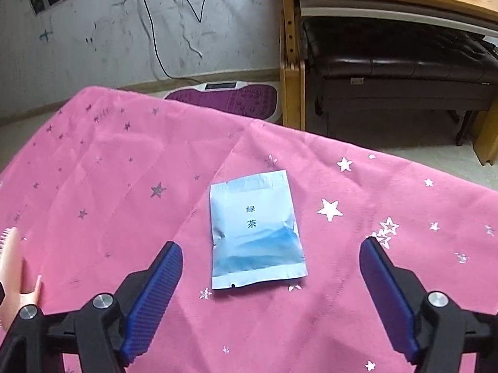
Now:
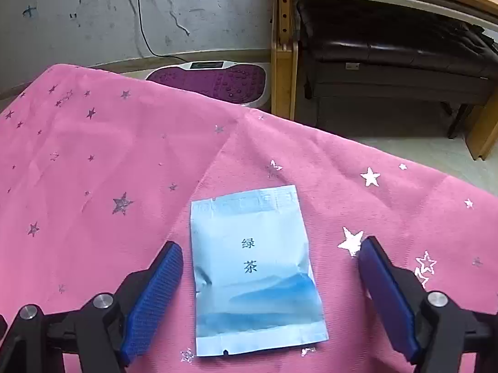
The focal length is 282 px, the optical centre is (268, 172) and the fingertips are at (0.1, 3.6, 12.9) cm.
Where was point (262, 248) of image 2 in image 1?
[260, 211]
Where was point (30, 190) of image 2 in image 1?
[77, 186]
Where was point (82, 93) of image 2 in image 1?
[117, 110]
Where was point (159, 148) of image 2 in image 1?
[185, 151]
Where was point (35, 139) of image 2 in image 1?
[78, 147]
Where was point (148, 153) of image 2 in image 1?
[176, 155]
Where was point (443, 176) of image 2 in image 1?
[408, 163]
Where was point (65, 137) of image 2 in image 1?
[106, 145]
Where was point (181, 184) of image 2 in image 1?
[202, 175]
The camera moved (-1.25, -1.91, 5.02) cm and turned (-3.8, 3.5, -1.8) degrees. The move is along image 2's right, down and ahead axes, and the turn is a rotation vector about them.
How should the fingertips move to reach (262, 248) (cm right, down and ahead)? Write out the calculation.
Match in image 1: (260, 211)
Lens distortion: small
With the camera's turn undone = (260, 211) rotated by (3.8, -3.5, 1.8) degrees = (242, 192)
Parallax in y = 192 - 248 = -56 px
Pixels from centre = 192 - 172 = 20 px
Depth = (focal length * move down - pixels from centre * move ahead) / parallax = (282 * (-1.91) - 20 * 5.02) / (-56) = (-538.62 - 100.4) / (-56) = -639.02 / (-56) = 11.4 cm
Right of the camera = (x - centre x) * depth / focal length = (262 - 268) * 11.4 / 282 = -0.2 cm
Down from the camera = (y - centre y) * depth / focal length = (248 - 172) * 11.4 / 282 = 3.1 cm
Offset = (right, down, depth) - fingertips = (-0.2, 3.1, 11.4) - (0.1, 3.6, 12.9) = (-0.3, -0.5, -1.5) cm
Between the fingers? yes
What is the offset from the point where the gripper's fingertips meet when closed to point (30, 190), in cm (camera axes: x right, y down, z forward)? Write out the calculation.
Match in image 1: (77, 186)
Lens distortion: too large to triangulate
Depth ~ 14.1 cm
Right of the camera ~ -16.3 cm
Down from the camera ~ 1.3 cm
Offset = (right, down, depth) - fingertips = (-16.3, 1.3, 14.1) - (0.1, 3.6, 12.9) = (-16.4, -2.3, 1.2) cm
Between the fingers? no
